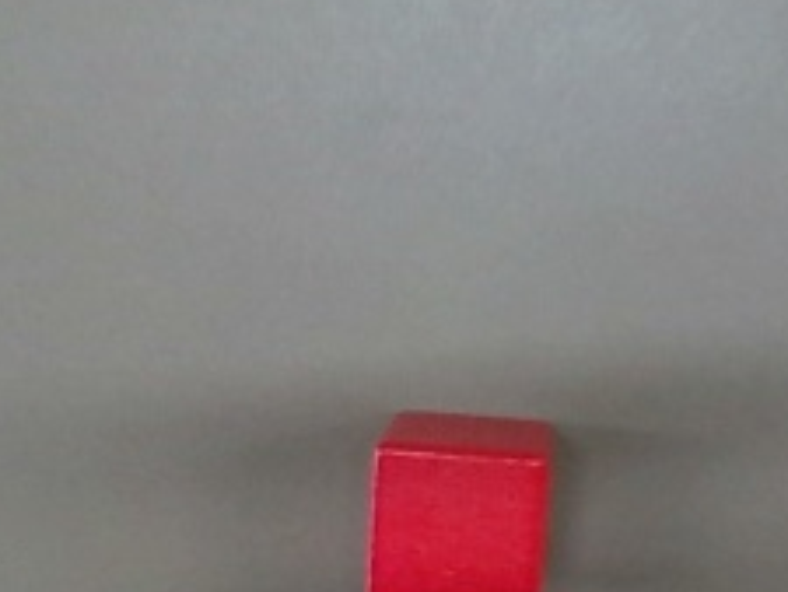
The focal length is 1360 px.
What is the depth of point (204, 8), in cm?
40.5
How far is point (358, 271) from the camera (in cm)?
41.5
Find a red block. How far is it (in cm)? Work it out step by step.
Position in the image: (457, 509)
Endpoints: (373, 509), (544, 521)
Apparent size = sqrt((544 - 373)^2 + (521 - 509)^2) = 171 px
Real size ≈ 4.7 cm
Distance from the camera = focal length * real size / apparent size = 1360 * 4.7 / 171 = 37.4 cm
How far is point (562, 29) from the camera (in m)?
0.402
